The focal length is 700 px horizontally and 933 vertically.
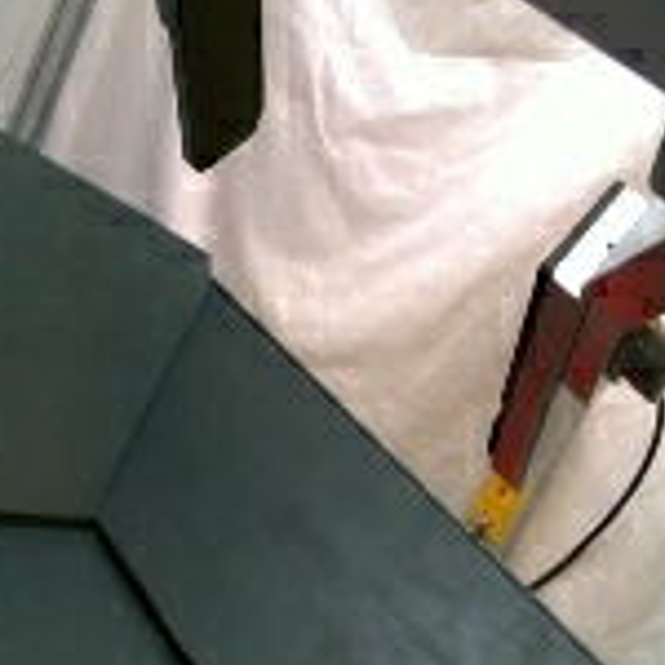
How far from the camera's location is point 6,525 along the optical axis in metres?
0.453

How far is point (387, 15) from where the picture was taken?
0.771 m

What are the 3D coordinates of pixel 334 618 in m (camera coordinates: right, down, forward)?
(0.002, 0.149, 0.471)

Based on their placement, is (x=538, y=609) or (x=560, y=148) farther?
(x=560, y=148)

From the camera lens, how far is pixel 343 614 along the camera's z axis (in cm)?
47.4

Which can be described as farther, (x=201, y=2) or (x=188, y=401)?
(x=188, y=401)

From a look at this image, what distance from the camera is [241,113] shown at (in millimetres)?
153

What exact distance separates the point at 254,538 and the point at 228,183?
0.392m

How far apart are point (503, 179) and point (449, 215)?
0.054 m

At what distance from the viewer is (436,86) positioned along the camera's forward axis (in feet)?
2.400

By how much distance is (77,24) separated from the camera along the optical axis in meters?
1.002

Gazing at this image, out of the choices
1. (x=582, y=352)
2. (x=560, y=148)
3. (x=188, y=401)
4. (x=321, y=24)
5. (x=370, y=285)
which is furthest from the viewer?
(x=321, y=24)

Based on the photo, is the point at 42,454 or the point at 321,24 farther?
the point at 321,24

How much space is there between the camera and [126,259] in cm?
58.1

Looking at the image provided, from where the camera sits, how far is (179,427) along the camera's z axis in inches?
22.28

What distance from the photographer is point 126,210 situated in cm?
59.0

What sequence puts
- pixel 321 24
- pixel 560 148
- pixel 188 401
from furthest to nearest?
1. pixel 321 24
2. pixel 560 148
3. pixel 188 401

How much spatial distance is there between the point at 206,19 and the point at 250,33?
0.040 ft

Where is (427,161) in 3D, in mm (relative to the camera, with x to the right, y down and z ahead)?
(95, -127, 710)

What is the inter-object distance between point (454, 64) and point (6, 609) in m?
0.566

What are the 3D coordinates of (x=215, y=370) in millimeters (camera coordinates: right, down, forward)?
(-102, 25, 602)

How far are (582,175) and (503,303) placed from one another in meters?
0.110

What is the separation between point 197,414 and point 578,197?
36.5 cm
